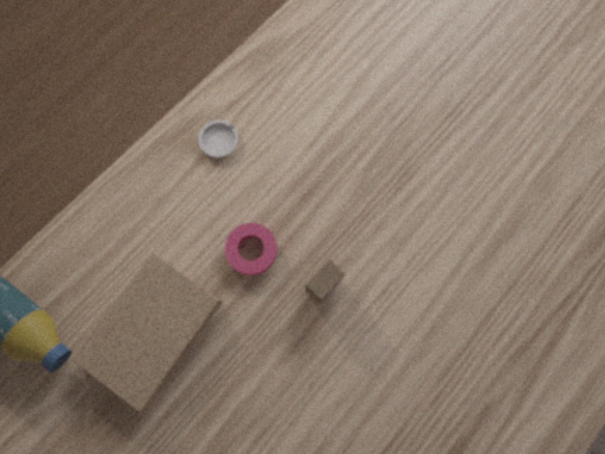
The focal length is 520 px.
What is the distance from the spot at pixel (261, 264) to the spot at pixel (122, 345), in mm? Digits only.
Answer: 178
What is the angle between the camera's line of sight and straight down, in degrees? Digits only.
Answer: 13
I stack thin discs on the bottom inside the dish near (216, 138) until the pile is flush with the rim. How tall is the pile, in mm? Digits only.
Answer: 9
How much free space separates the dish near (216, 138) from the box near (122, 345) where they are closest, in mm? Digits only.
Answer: 142
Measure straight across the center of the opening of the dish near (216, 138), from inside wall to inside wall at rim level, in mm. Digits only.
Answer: 43
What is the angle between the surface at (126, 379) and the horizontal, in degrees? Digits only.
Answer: 0
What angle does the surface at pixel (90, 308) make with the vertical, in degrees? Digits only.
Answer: 90
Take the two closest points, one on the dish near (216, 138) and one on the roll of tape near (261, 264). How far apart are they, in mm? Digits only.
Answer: 96
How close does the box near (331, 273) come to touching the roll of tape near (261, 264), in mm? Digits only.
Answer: 50
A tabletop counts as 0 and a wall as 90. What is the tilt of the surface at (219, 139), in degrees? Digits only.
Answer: 0
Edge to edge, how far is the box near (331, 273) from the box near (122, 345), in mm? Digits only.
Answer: 99
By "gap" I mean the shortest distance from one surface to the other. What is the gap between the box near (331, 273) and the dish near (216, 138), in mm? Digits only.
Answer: 190
